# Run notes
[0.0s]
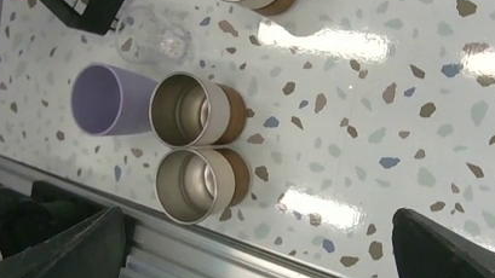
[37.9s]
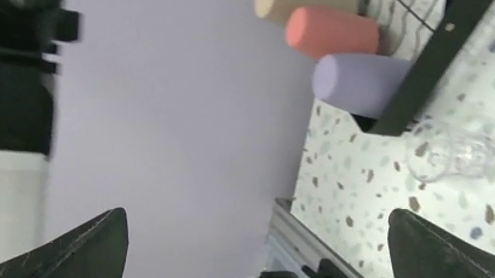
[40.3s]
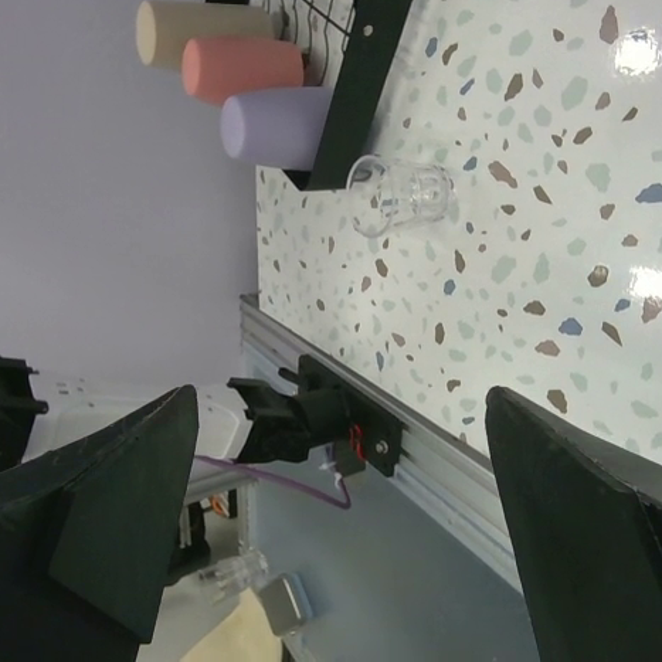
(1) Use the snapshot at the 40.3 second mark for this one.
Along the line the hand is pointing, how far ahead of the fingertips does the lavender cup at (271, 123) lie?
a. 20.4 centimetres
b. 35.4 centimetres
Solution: b.
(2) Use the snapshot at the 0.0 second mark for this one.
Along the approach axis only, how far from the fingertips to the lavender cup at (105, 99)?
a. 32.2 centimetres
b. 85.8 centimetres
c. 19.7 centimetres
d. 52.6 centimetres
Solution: a.
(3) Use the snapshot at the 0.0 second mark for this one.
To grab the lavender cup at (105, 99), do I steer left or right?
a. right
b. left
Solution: b.
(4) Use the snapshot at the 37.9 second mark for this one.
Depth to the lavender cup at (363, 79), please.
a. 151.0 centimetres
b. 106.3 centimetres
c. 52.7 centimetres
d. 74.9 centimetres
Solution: c.
